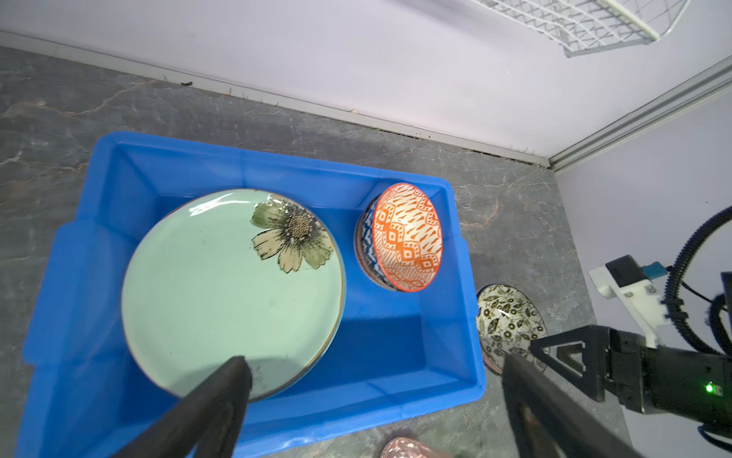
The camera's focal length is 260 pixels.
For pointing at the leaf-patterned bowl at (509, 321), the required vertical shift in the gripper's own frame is down.
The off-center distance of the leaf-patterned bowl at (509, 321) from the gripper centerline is 0.217 m to the right.
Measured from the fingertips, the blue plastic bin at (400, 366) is 0.283 m away.
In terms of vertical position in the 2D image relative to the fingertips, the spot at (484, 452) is further down.
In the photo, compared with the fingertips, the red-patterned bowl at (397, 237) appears higher.
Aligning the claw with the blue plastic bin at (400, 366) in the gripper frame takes 0.042 m to the right and 0.225 m down.
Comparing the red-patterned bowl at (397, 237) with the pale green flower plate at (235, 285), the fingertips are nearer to the pale green flower plate.
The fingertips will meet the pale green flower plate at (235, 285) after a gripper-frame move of 0.141 m to the left, 0.087 m down and 0.156 m forward.
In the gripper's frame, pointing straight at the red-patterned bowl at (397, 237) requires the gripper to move down.
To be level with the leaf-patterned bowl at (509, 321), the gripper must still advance 0.229 m.
